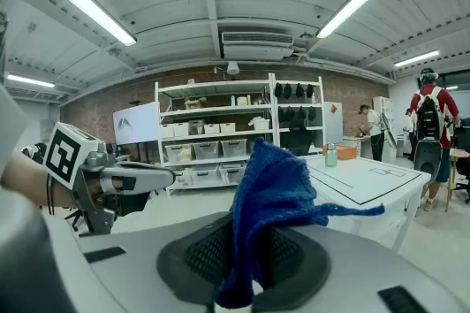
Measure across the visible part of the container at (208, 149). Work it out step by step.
True size ≈ 41.0 cm
Edges: (194, 151), (218, 149)
Size in the image = √((218 - 194)² + (151 - 149)²) = 24 px
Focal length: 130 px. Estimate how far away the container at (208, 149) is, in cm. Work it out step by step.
Depth = focal length · true size / size in the image = 130 · 41.0 / 24 = 222.1 cm
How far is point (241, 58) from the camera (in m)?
2.564
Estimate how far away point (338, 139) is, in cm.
250.7
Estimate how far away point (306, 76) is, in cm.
293.9
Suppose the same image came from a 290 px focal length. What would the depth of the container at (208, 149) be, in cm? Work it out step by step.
Depth = focal length · true size / size in the image = 290 · 41.0 / 24 = 495.4 cm
